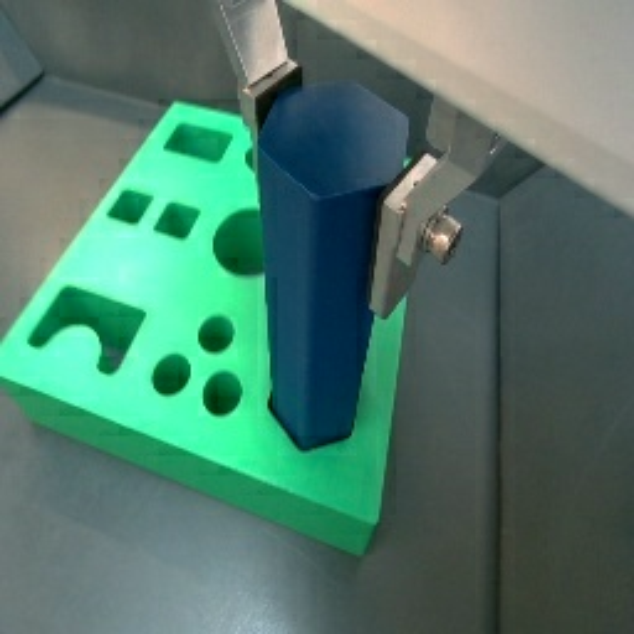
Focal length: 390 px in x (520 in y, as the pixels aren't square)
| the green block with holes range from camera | 0.234 m. |
